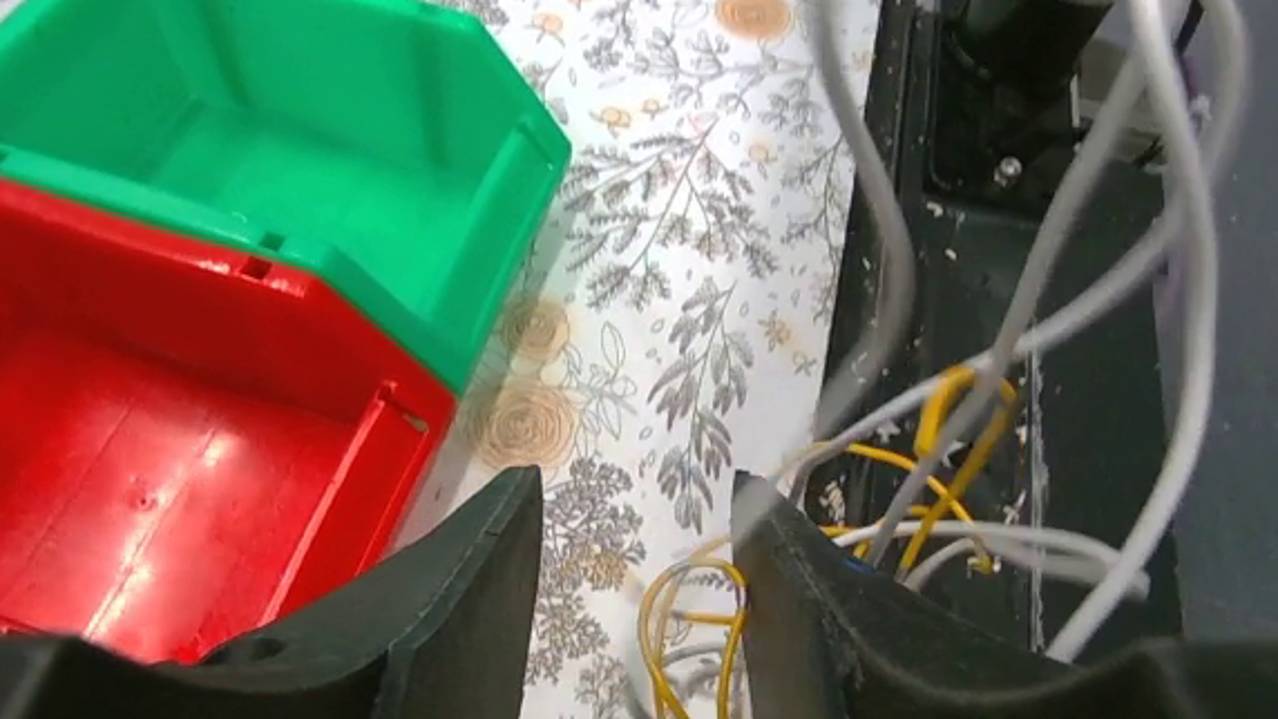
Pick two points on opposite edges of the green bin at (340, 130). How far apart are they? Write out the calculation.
Physical size ≈ 18.5 cm
Edges: (21, 5), (533, 235)
Size in pixels = sqrt((533 - 21)^2 + (235 - 5)^2) = 561 px
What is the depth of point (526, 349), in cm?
33.8
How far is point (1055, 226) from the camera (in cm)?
39.6
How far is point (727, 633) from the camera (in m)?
0.293
